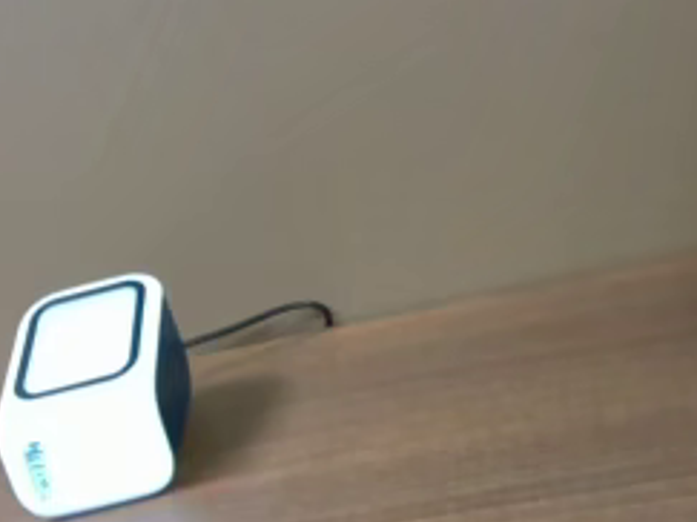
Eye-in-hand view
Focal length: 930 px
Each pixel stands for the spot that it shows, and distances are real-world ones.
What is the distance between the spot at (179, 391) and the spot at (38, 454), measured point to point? 8.6 cm
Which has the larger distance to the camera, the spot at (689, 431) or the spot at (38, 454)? the spot at (38, 454)
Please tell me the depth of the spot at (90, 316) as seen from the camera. 55.3 cm
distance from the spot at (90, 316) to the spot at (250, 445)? 12.1 cm
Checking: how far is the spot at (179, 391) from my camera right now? 55.2 cm
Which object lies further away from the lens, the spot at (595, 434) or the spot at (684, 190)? the spot at (684, 190)
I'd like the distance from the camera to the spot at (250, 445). 52.8 cm
